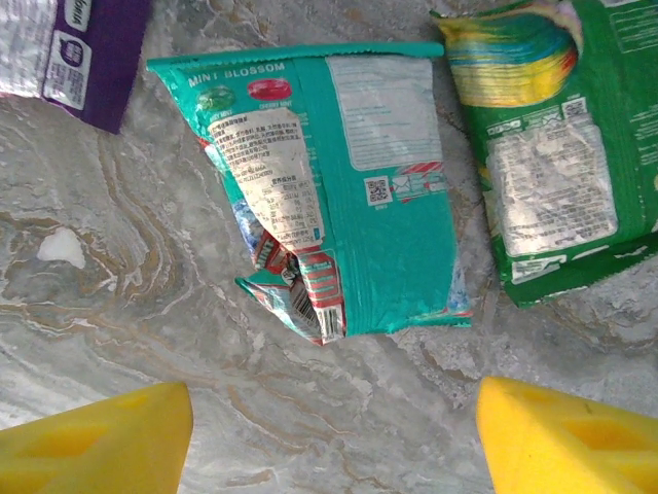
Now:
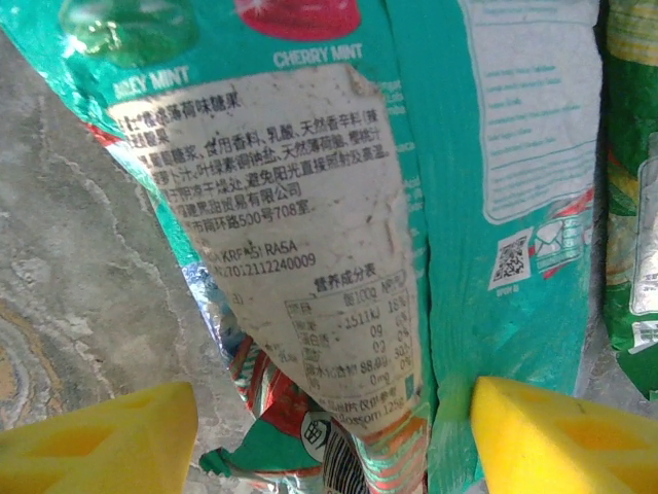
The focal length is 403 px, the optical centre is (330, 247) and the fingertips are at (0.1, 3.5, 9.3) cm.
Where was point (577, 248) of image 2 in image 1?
[421, 190]
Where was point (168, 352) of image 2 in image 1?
[224, 253]
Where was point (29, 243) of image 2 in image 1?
[170, 195]
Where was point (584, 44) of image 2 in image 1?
[406, 97]
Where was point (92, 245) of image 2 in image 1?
[195, 198]
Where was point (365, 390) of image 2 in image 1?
[293, 228]
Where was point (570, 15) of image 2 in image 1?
[393, 85]
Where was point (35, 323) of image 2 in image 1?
[168, 232]
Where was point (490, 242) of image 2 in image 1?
[358, 178]
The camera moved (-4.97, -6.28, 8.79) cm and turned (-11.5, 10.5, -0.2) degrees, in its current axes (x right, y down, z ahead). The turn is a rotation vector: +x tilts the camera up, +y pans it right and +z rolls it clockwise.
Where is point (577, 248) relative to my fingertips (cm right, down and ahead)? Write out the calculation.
In image 1: (421, 190)
Lens distortion: small
Corrected for the turn = (421, 190) rotated by (11.5, -10.5, 0.2) degrees = (348, 106)
Parallax in x = 348 - 577 = -229 px
Pixels from centre = 348 - 330 = 18 px
Depth = (focal length * move right - pixels from centre * move ahead) / parallax = (403 * (-4.97) - 18 * 8.79) / (-229) = (-2002.91 - 158.22) / (-229) = -2161.13 / (-229) = 9.4 cm
Right of the camera = (x - centre x) * depth / focal length = (577 - 330) * 9.4 / 403 = 5.8 cm
Down from the camera = (y - centre y) * depth / focal length = (248 - 247) * 9.4 / 403 = 0.0 cm
From the fingertips = (right, down, depth) - fingertips = (5.8, 0.0, 9.4) - (0.1, 3.5, 9.3) = (5.7, -3.5, 0.1) cm
If I closed now, would that point be between the fingertips? no
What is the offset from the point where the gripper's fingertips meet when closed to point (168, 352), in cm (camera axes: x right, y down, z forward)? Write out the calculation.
In image 1: (224, 253)
Lens distortion: small
Corrected for the turn = (224, 253) rotated by (11.5, -10.5, 0.2) degrees = (137, 168)
Parallax in y = 168 - 352 = -184 px
Pixels from centre = 168 - 247 = -79 px
Depth = (focal length * move down - pixels from centre * move ahead) / parallax = (403 * (-6.28) - (-79) * 8.79) / (-184) = (-2530.84 - (-694.41)) / (-184) = -1836.43 / (-184) = 10.0 cm
Right of the camera = (x - centre x) * depth / focal length = (168 - 330) * 10.0 / 403 = -4.0 cm
Down from the camera = (y - centre y) * depth / focal length = (352 - 247) * 10.0 / 403 = 2.6 cm
From the fingertips = (right, down, depth) - fingertips = (-4.0, 2.6, 10.0) - (0.1, 3.5, 9.3) = (-4.1, -0.9, 0.7) cm
If I closed now, would that point be between the fingertips? maybe
